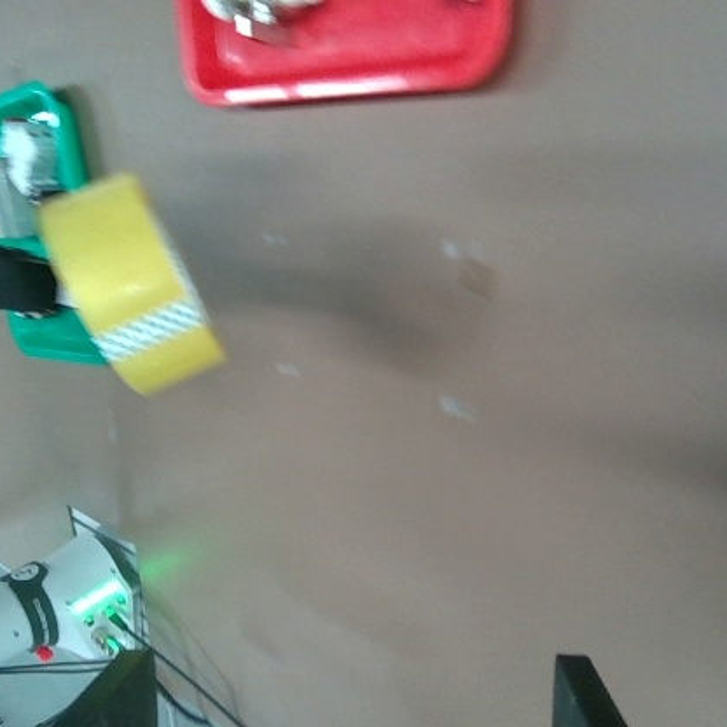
Would you mind estimating how wide the tape @ <119, 270> is? (Unit: meters)

around 0.048 m

Need to know how long the tape @ <119, 270> is before moving on. (Unit: meters)

around 0.095 m

From the camera, how far is the tape @ <119, 270>? (Unit: meters)

around 0.292 m

